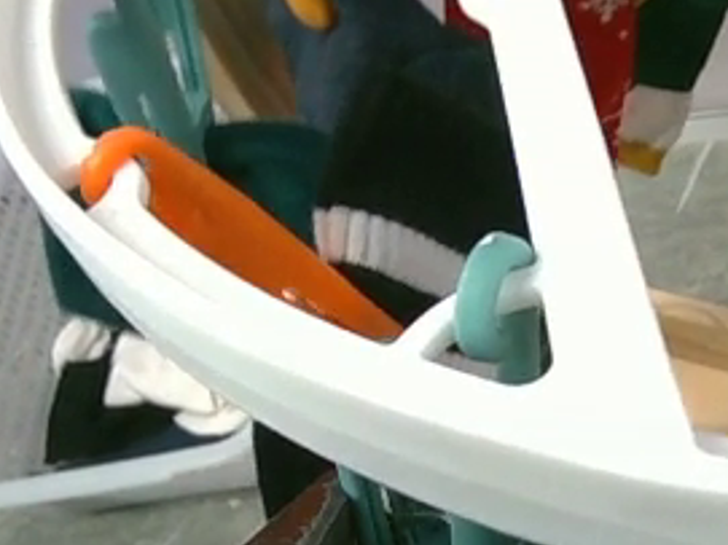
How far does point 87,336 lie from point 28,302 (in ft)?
0.17

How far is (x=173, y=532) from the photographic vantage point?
703mm

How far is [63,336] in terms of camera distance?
2.661ft

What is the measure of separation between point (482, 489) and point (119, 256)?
0.182 ft

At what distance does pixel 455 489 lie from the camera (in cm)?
9.2

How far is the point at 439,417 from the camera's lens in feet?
0.30

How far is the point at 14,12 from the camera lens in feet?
0.58

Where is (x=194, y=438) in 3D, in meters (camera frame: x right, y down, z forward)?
(-0.112, 0.112, 0.714)

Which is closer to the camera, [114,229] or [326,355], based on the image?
[326,355]

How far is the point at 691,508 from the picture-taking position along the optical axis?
77 mm

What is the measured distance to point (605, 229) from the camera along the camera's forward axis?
0.10m

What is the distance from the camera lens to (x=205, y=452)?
0.60 metres

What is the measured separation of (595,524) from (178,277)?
0.06 meters

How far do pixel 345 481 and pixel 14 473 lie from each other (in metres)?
0.67

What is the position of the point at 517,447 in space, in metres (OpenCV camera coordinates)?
(0.013, 0.014, 0.086)

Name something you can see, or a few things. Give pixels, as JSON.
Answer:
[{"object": "tilted hanger", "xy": [495, 414]}]
